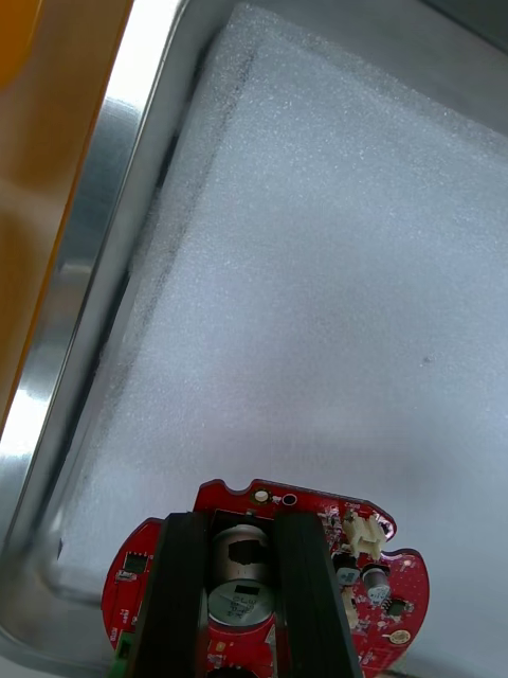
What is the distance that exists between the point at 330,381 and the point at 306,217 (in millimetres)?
59

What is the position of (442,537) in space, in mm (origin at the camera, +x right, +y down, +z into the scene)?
(86, 91, 179)

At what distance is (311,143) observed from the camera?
12.4 centimetres

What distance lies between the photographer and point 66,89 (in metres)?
0.120

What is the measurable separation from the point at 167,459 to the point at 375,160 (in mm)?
127

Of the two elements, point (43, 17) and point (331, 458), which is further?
point (331, 458)

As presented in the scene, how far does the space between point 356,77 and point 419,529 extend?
17.3 cm

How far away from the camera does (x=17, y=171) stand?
4.95 inches

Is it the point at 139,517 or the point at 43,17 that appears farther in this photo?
the point at 139,517

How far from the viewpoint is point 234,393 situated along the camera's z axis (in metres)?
0.151

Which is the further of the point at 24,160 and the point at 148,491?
the point at 148,491

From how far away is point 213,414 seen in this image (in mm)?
153

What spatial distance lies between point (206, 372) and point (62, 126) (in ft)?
0.293

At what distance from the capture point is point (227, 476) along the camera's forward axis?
6.41 inches

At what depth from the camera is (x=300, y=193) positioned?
12.8cm

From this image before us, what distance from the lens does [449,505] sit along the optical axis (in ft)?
0.566

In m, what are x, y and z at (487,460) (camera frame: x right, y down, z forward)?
(0.098, 0.053, 0.165)

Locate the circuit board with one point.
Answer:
(365, 593)
